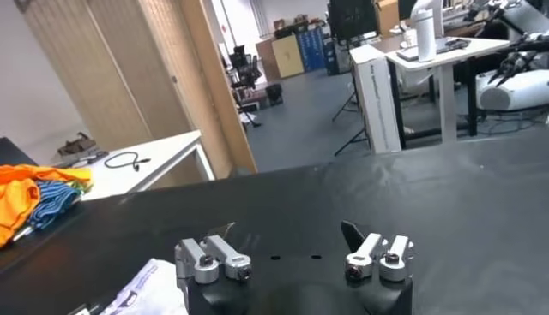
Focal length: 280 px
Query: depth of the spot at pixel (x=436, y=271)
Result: 30.3 centimeters
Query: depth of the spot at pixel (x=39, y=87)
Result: 357.8 centimeters
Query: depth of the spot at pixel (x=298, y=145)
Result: 302.2 centimeters
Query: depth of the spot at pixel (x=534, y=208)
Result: 33.9 centimeters
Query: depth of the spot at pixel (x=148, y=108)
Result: 221.6 centimeters
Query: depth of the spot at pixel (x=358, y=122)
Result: 308.6 centimeters
